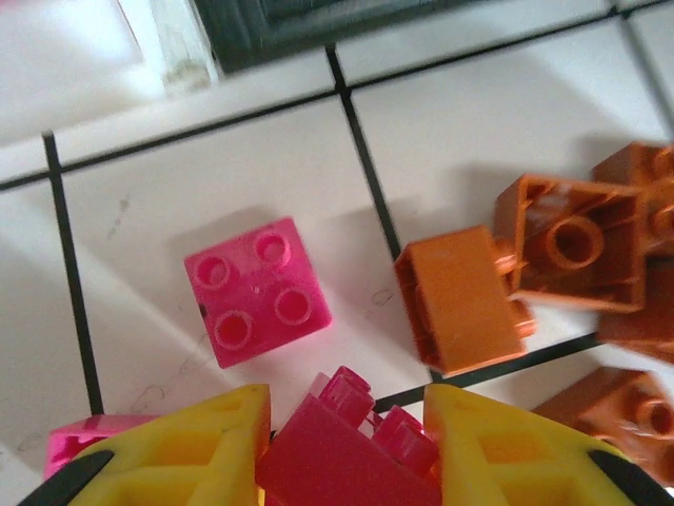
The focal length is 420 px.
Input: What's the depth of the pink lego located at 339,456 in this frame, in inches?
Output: 3.2 inches
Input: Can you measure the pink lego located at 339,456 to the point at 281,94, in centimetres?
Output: 11.2 centimetres
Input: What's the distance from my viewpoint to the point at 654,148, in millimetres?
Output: 112 millimetres
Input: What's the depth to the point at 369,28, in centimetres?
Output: 11.4 centimetres
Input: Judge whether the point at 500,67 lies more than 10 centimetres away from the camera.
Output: yes
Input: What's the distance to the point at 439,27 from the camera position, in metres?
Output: 0.143 metres
